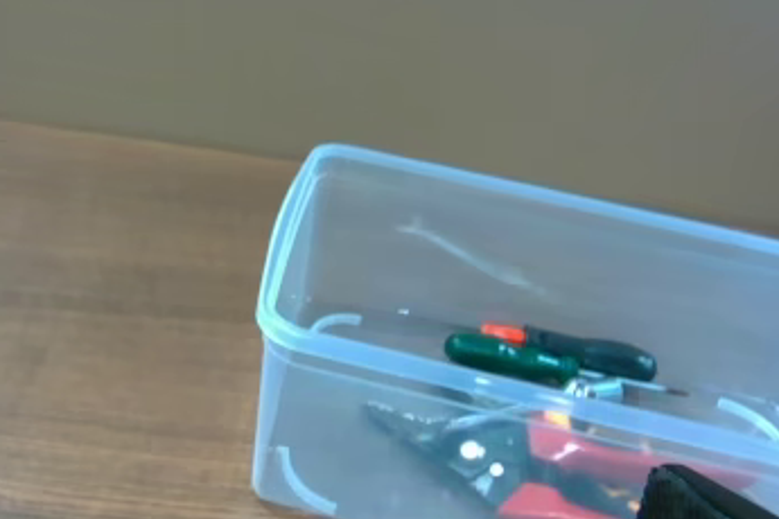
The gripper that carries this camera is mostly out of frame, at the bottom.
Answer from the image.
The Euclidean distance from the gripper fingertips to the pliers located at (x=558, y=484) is 227 mm.
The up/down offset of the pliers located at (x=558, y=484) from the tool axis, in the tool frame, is 140 mm down.
